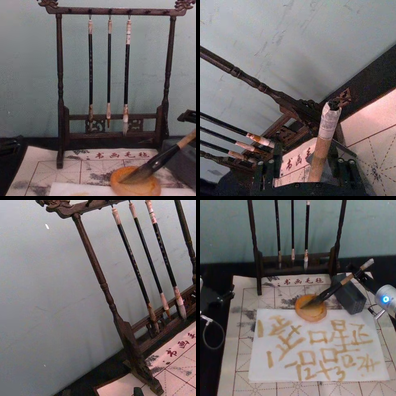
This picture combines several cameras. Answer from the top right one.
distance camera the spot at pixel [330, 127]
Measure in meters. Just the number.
0.140

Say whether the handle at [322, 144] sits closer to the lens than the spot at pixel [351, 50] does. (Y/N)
Y.

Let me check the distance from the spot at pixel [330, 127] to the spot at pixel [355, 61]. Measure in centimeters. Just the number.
22.1

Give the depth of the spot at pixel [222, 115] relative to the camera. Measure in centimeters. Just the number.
45.8

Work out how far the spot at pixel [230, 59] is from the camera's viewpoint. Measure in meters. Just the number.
0.325

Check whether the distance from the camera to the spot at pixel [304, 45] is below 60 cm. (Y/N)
Y.

